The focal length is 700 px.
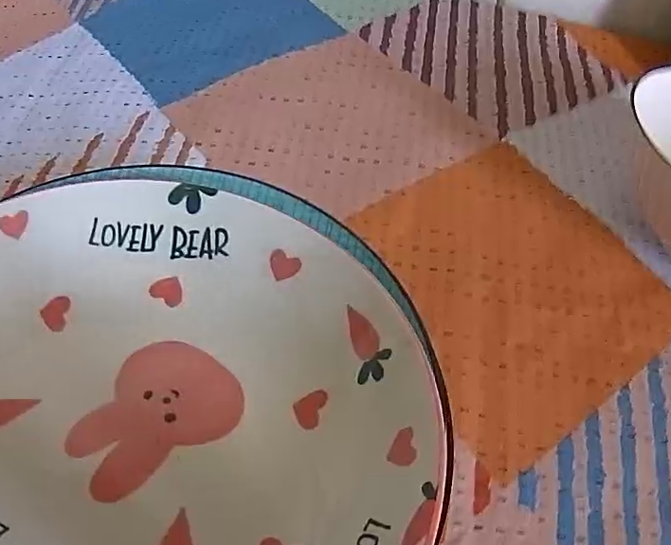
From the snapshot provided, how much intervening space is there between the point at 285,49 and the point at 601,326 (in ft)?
0.749

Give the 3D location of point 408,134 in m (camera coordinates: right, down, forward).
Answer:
(0.035, -0.067, 0.334)

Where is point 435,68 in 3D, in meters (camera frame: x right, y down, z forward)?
(0.054, -0.114, 0.376)

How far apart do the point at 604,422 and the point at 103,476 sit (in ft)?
0.551

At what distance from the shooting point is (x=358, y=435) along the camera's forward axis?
0.166 metres

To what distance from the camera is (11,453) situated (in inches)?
6.78

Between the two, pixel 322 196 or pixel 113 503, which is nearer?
pixel 113 503

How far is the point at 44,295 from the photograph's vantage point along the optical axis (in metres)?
0.200

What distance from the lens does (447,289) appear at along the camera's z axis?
269 mm

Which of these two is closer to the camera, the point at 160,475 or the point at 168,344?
the point at 160,475

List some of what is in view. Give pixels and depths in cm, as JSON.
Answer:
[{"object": "worktop", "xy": [559, 309], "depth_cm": 26.6}]

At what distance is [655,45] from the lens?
16.60 inches

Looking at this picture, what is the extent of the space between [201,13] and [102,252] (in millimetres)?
253

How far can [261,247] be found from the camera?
20.0 cm

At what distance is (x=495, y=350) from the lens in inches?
9.91

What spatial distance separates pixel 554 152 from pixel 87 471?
10.26 inches

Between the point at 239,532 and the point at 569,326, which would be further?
the point at 569,326

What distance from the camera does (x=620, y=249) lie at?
0.291m
